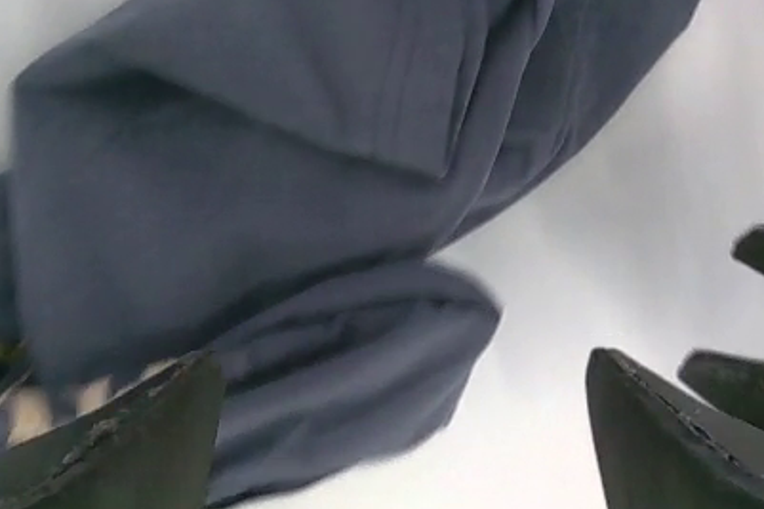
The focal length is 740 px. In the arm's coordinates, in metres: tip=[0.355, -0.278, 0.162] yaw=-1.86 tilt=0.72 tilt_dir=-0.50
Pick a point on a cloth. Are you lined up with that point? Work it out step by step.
Cloth: pixel (248, 155)
Spot straight below the gripper: (348, 264)
Error right in the picture ≈ -0.034 m
Error up in the picture ≈ 0.039 m
Picture right, in the arm's axes = (cos(yaw), sin(yaw)) = (cos(-1.86), sin(-1.86)) = (-0.285, -0.958)
Picture up, in the arm's axes = (-sin(yaw), cos(yaw)) = (0.958, -0.285)
Move = error right × picture right + error up × picture up = -0.034 × (-0.285, -0.958) + 0.039 × (0.958, -0.285) = (0.047, 0.021) m
Target = tip + move = (0.355, -0.278) + (0.047, 0.021) = (0.402, -0.257) m
Distance to move = √(0.047² + 0.021²) = 0.051 m
Lined up (within 0.02 m)? 0.051 ≥ 0.02, so no
